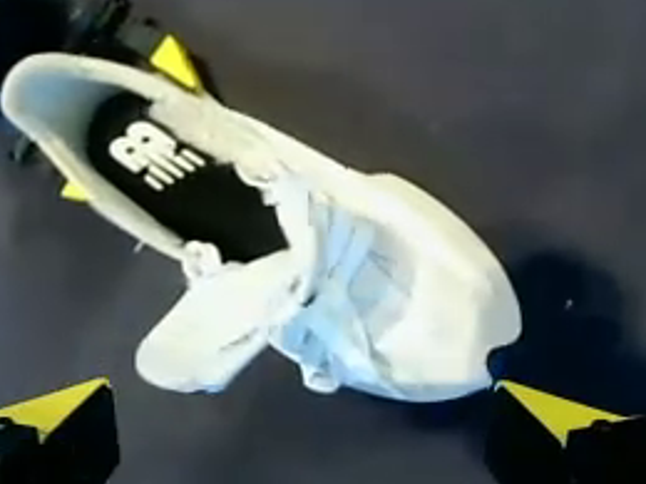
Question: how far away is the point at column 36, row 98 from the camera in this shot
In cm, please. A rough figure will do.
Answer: Close to 25 cm.

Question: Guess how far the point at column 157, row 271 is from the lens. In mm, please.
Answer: 336 mm, roughly.

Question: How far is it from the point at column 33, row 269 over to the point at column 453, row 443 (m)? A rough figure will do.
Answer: Approximately 0.33 m.

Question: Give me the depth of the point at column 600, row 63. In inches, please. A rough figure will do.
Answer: 10 in.

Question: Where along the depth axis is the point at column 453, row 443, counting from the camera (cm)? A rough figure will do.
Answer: About 27 cm.

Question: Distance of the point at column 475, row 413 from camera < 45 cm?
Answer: Yep

